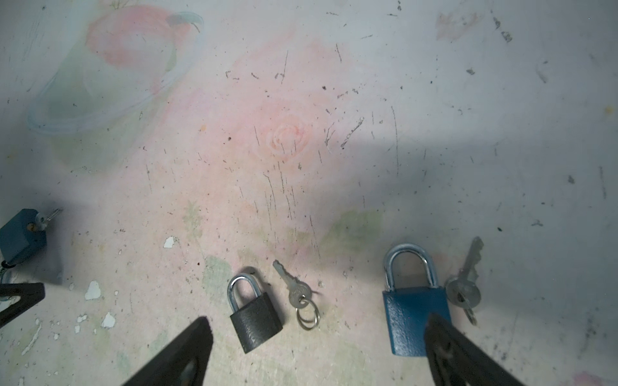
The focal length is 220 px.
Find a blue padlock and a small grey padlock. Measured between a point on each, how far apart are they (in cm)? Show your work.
Blue padlock: at (410, 303), depth ~ 13.5 cm
Small grey padlock: at (256, 322), depth ~ 16.0 cm
Difference across the image ~ 10.5 cm
Depth difference = 16.0 - 13.5 = 2.5 cm
Straight-line distance = sqrt(difference across the image**2 + depth difference**2) = sqrt(10.5**2 + 2.5**2) = 10.8 cm
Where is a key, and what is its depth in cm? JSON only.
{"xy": [299, 288], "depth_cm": 16.5}
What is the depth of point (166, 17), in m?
0.245
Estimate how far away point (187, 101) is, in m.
0.221
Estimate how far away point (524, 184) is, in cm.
14.1
